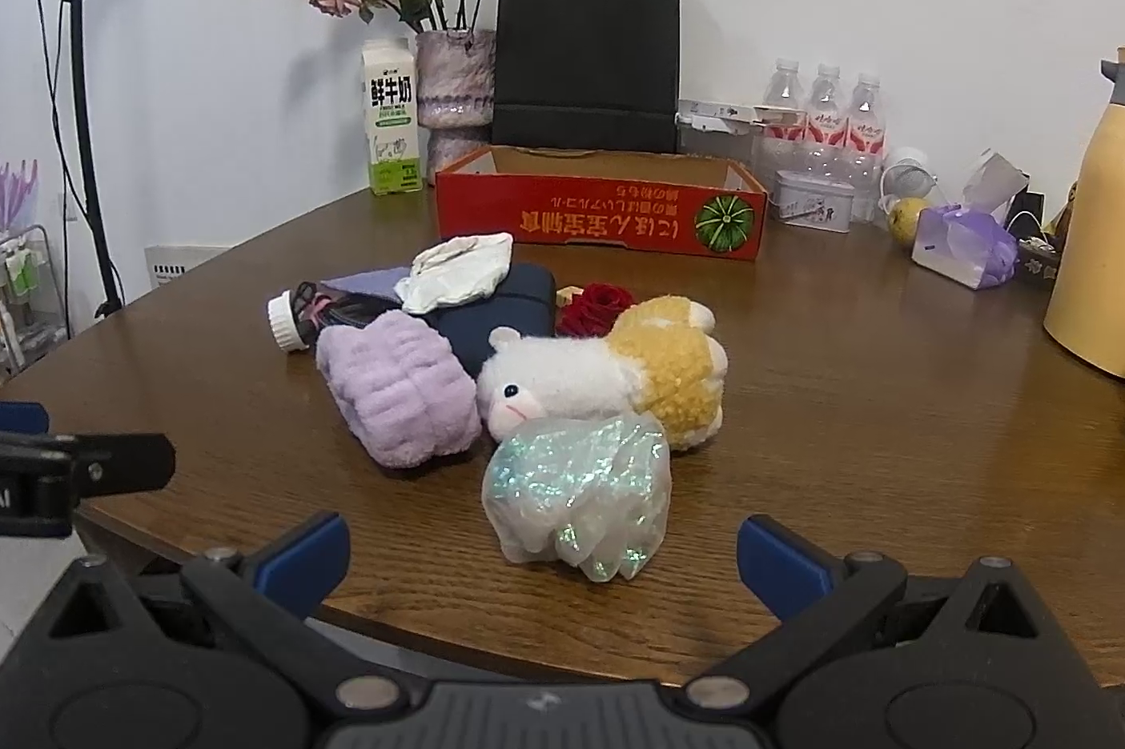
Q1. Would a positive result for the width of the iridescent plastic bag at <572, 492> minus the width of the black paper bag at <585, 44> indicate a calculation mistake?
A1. yes

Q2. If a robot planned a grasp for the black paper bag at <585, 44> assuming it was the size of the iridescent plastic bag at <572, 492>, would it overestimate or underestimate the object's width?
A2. underestimate

